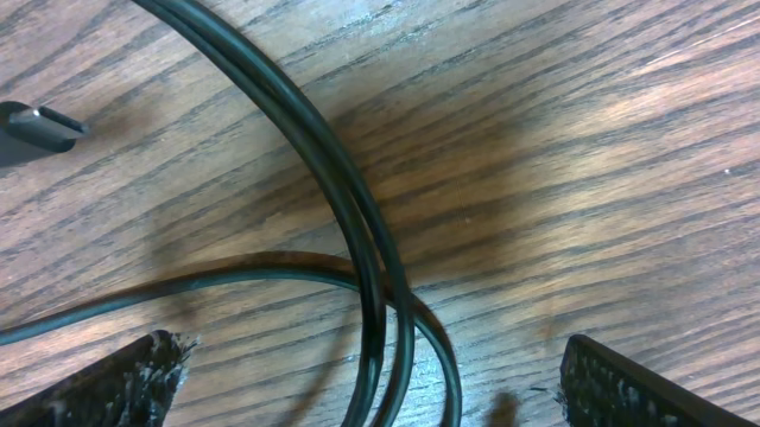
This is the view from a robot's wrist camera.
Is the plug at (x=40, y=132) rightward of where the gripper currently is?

no

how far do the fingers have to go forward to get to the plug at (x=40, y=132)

~1.1 cm

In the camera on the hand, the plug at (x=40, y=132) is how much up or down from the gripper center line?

up 5.2 cm

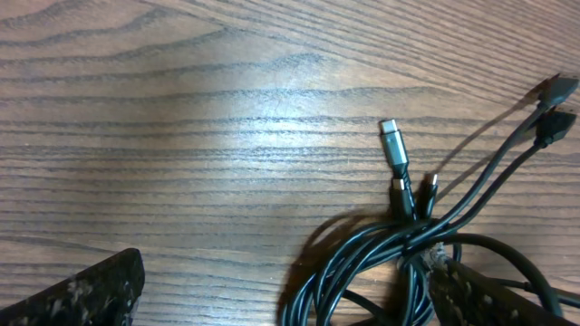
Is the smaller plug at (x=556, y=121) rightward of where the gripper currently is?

yes

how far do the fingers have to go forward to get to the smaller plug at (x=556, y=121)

~12.8 cm

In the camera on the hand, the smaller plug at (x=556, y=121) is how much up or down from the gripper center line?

up 0.8 cm

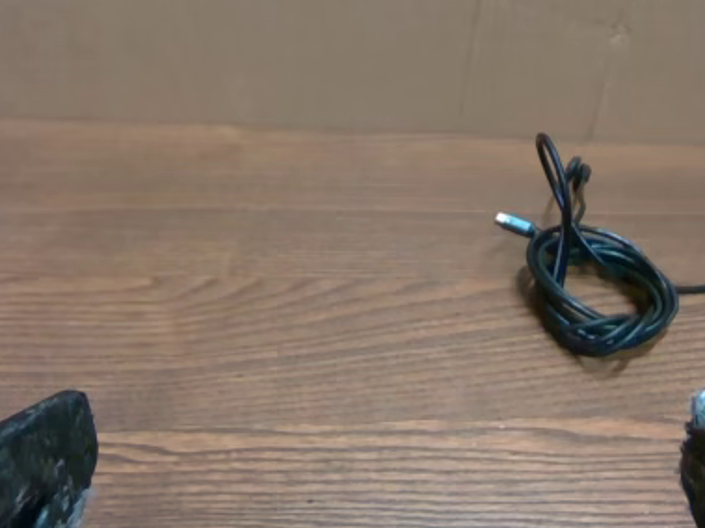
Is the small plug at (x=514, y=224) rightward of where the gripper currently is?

yes

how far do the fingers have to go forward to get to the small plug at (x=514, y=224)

~35.4 cm

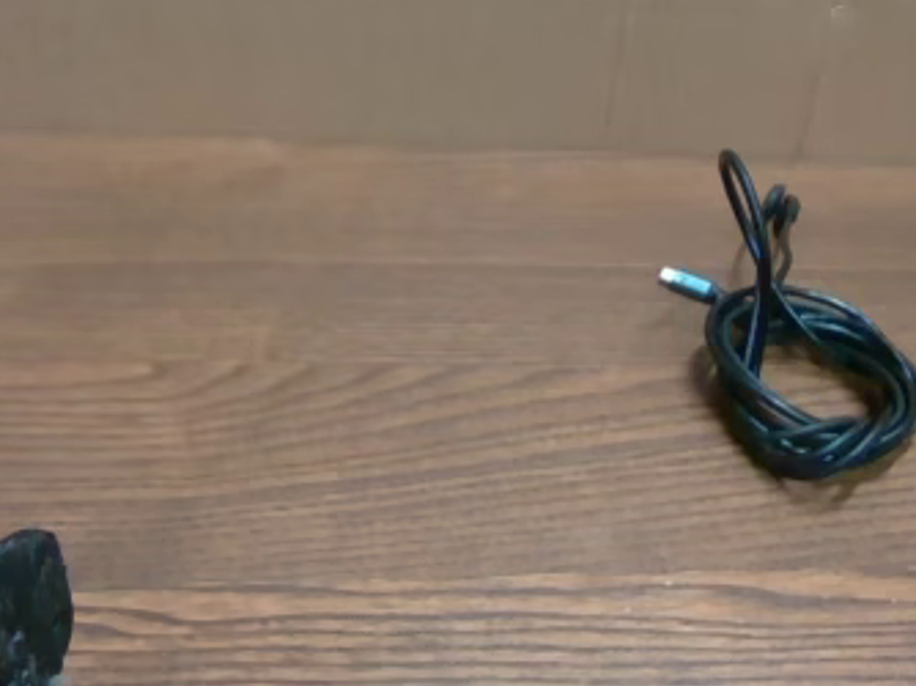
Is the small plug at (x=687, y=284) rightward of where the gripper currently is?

yes

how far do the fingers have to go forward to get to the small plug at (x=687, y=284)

~35.4 cm

